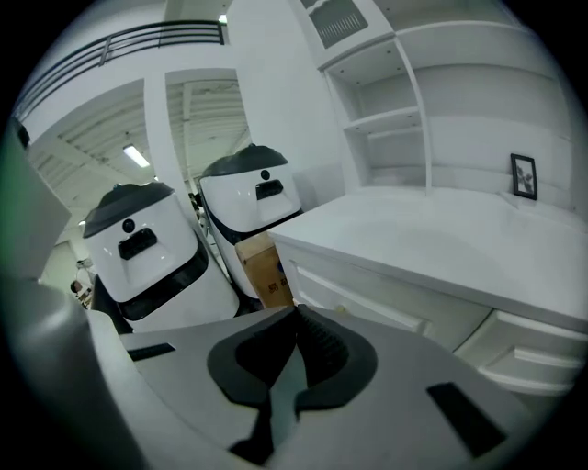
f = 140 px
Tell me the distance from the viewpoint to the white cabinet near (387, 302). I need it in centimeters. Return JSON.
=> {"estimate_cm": 17.3}
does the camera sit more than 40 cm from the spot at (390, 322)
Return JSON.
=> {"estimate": false}
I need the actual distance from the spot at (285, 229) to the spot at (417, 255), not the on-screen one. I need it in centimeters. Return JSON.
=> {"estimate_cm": 26.8}
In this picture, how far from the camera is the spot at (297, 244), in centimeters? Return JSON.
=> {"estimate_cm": 27.1}
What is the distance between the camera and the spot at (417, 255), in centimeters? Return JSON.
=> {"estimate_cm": 14.2}
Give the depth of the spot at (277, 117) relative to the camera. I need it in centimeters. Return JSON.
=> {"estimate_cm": 95.9}
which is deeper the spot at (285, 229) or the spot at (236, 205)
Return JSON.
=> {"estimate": "spot at (236, 205)"}
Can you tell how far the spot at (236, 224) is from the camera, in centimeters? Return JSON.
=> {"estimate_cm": 68.1}
